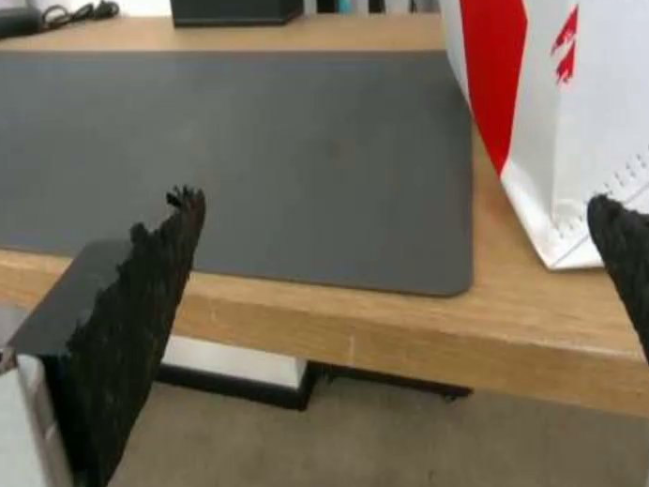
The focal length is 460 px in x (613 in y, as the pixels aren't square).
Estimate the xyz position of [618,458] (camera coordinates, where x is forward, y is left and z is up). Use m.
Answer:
(1.091, -0.721, -0.395)

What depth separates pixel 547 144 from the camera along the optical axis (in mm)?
188

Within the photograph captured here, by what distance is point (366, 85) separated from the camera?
0.427m

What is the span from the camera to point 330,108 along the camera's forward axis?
383mm

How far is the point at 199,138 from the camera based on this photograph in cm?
35.8

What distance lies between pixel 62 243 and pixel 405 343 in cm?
19.4

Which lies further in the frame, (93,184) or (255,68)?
(255,68)

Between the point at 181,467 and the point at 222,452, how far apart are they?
0.329ft

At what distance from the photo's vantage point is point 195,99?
0.439 metres

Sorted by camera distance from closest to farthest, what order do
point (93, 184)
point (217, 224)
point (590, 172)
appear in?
point (590, 172)
point (217, 224)
point (93, 184)

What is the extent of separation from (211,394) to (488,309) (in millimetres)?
1239

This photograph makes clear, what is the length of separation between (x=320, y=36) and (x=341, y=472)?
0.804 m

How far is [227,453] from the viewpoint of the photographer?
1198 mm

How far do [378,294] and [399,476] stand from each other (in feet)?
3.318

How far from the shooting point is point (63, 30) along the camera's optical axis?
2.807 ft

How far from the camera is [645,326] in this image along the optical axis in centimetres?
9.7

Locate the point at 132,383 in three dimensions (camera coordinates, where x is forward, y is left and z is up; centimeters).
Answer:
(9.4, 3.7, -2.0)

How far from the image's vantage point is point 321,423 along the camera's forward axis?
1.230 meters

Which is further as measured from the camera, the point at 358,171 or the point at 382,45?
the point at 382,45

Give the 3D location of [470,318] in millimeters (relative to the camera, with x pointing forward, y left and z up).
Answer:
(181, -59, -22)

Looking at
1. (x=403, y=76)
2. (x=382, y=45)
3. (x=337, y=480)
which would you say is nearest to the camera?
(x=403, y=76)

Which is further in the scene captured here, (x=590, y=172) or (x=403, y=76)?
(x=403, y=76)

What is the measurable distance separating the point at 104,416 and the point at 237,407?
125.6 cm
